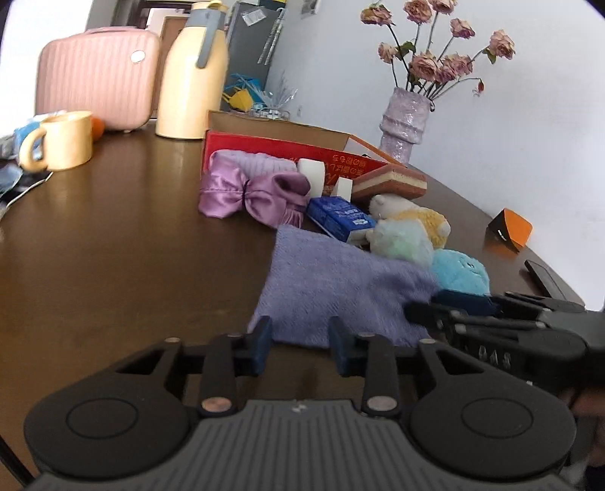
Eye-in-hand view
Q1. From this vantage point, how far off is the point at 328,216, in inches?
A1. 12.2in

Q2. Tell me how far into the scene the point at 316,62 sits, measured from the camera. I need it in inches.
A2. 67.4in

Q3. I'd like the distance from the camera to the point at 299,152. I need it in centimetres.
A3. 37.5cm

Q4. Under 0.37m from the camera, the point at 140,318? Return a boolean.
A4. True

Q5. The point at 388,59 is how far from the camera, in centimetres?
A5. 67.3cm

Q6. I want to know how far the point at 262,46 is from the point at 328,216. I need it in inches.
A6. 122.9in

